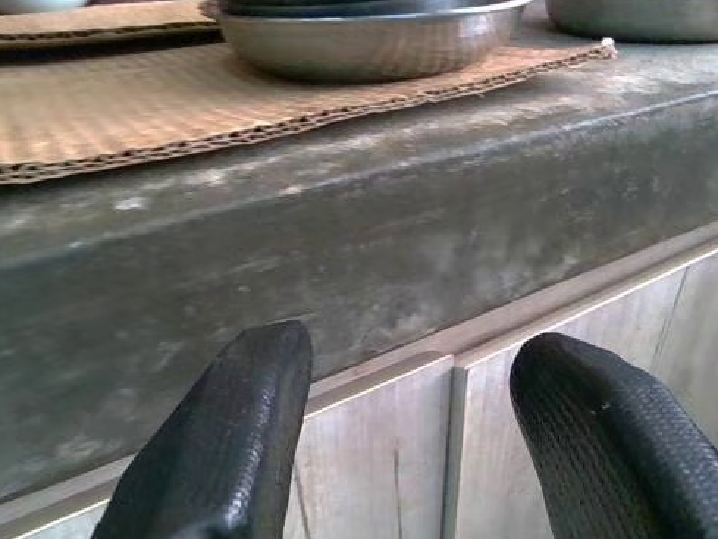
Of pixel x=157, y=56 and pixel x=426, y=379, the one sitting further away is pixel x=157, y=56.
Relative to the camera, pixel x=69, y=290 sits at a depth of 6in.
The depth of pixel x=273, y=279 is 7in.
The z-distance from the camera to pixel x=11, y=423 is 6in.
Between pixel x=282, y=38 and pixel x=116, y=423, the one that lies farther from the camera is pixel x=282, y=38.
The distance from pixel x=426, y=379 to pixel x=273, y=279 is 4in.
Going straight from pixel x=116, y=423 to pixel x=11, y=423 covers 1in.
